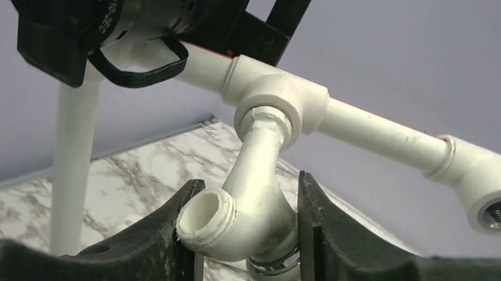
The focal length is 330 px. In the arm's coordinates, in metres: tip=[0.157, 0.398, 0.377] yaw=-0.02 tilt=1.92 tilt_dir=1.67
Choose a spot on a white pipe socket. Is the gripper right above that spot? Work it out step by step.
White pipe socket: pixel (491, 183)
Going straight down, the gripper lands at: (250, 184)
Offset right in the image ≈ 0.139 m
Offset up in the image ≈ 0.035 m
Image right, in the arm's axes = (cos(yaw), sin(yaw)) = (cos(-0.02), sin(-0.02)) = (1.000, -0.020)
Image up, in the arm's axes = (-sin(yaw), cos(yaw)) = (0.020, 1.000)
Move = offset right × image right + offset up × image up = 0.139 × (1.000, -0.020) + 0.035 × (0.020, 1.000) = (0.140, 0.032) m
Goal = tip + move = (0.157, 0.398) + (0.140, 0.032) = (0.297, 0.430) m
Distance to move = √(0.140² + 0.032²) = 0.144 m
Lined up (within 0.02 m)? 0.144 ≥ 0.02, so no
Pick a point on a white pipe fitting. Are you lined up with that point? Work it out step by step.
White pipe fitting: pixel (242, 219)
Going straight down, the gripper lands at: (250, 184)
Offset right in the image ≈ -0.005 m
Offset up in the image ≈ -0.041 m
Image right, in the arm's axes = (cos(yaw), sin(yaw)) = (cos(-0.02), sin(-0.02)) = (1.000, -0.020)
Image up, in the arm's axes = (-sin(yaw), cos(yaw)) = (0.020, 1.000)
Move = offset right × image right + offset up × image up = -0.005 × (1.000, -0.020) + (-0.041) × (0.020, 1.000) = (-0.006, -0.041) m
Goal = tip + move = (0.157, 0.398) + (-0.006, -0.041) = (0.151, 0.357) m
Distance to move = √((-0.006)² + (-0.041)²) = 0.041 m
Lined up (within 0.02 m)? 0.041 ≥ 0.02, so no
